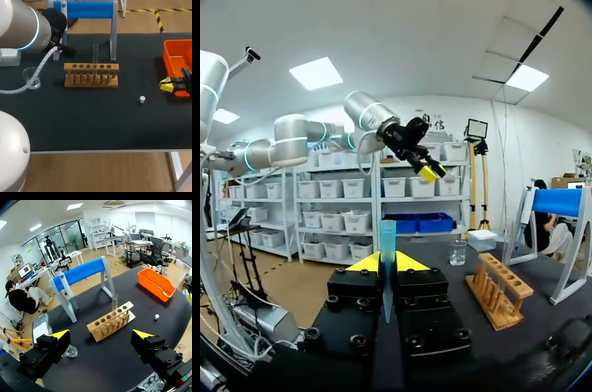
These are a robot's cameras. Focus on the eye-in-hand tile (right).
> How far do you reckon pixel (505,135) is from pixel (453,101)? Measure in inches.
Looks like 42.8in.
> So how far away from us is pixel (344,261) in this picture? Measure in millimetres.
About 2131mm from the camera.
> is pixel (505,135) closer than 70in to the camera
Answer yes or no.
No
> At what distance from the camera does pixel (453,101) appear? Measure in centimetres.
Approximately 248.2cm.
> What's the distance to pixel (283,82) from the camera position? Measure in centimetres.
Roughly 170.0cm.
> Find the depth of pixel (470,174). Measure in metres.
Close to 1.917m.
